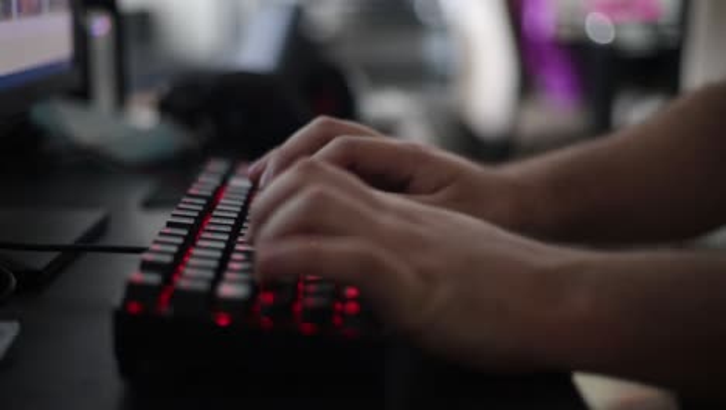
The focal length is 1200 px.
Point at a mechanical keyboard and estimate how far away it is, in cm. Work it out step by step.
Location: (227, 303)
Edges: (140, 263), (379, 365)
Span in pixels = √((379 - 140)² + (365 - 263)²) = 260 px
Real span ≈ 12.0 cm
Depth = focal length × real span / span in pixels = 1200 × 12.0 / 260 = 55.4 cm
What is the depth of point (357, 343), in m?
0.55
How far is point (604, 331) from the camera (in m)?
0.57
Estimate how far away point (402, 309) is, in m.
0.56
